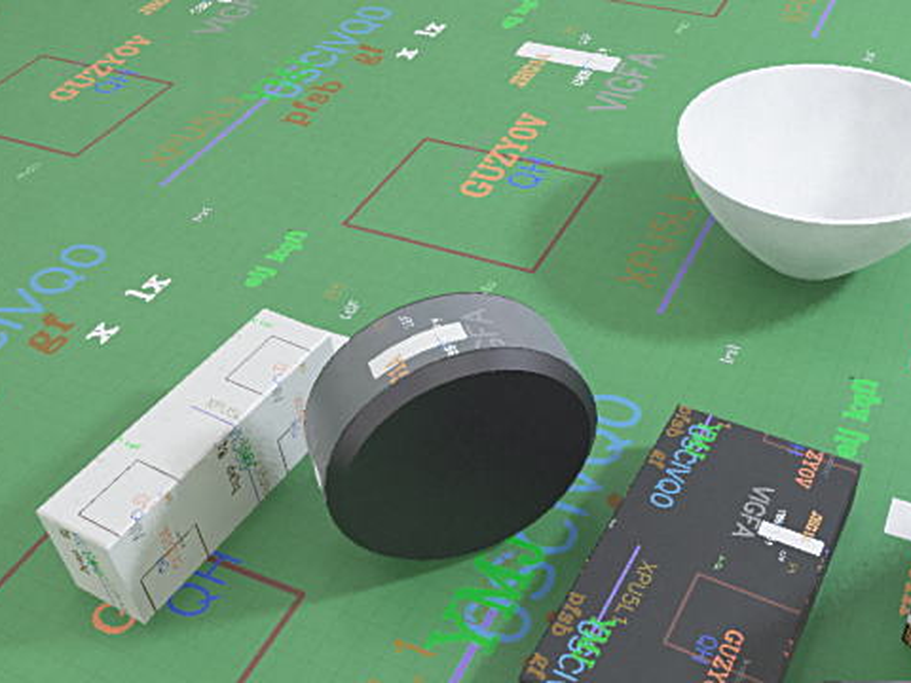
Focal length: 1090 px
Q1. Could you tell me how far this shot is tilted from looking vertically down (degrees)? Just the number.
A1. 48

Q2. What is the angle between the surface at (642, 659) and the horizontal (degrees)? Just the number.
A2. 0

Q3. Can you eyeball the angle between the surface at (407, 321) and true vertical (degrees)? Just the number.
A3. 80

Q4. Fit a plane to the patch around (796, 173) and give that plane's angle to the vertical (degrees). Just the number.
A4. 41

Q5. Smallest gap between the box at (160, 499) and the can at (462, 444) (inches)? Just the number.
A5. 1

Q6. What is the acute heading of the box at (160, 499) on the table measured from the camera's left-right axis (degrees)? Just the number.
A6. 57

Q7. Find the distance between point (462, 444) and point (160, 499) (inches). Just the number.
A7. 4

